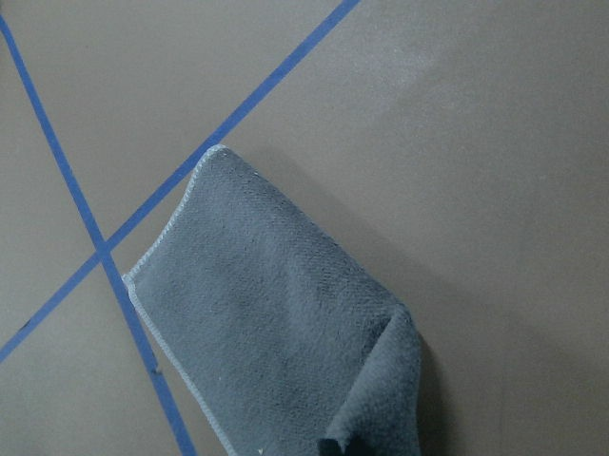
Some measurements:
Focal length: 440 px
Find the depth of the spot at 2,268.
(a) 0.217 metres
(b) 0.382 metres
b
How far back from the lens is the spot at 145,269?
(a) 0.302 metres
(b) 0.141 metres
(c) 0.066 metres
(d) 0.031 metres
a
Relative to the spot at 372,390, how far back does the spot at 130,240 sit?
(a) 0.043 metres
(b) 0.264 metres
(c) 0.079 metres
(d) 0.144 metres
d
